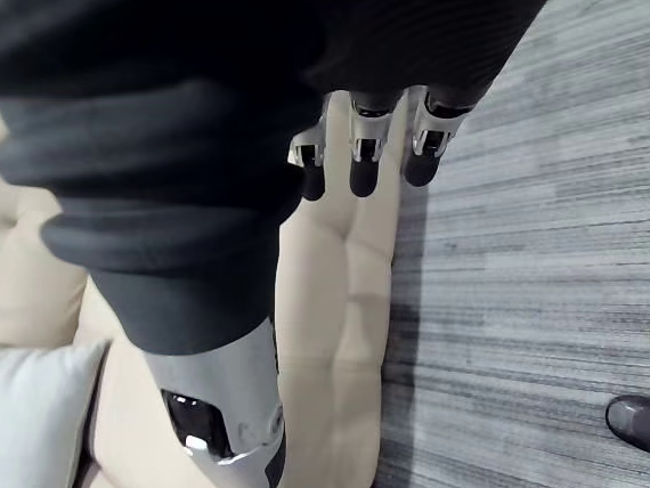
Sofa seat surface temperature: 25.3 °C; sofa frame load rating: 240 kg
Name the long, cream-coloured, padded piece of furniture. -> A sofa
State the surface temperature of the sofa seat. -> The sofa seat's surface temperature is 25.3 °C.
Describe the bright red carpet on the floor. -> The carpet isn't red; it is grey with darker streaks.
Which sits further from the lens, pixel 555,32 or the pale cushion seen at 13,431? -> pixel 555,32
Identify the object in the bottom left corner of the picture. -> It is a pale pillow.
